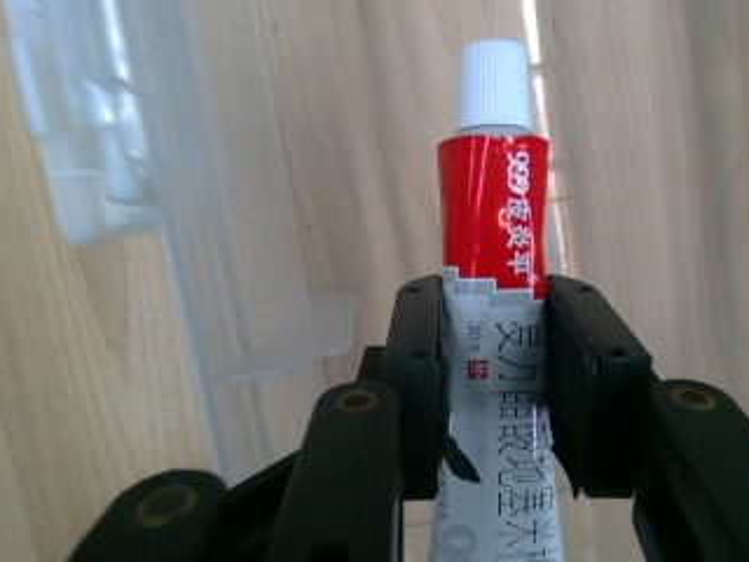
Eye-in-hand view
The tube would linger in the frame longest under a pan in which direction, right or left?
Options: left | right
right
Looking from the bottom of the picture upward, is the ribbed white screw cap located at 495,69 seen earlier than the tube?
Options: no | yes
no
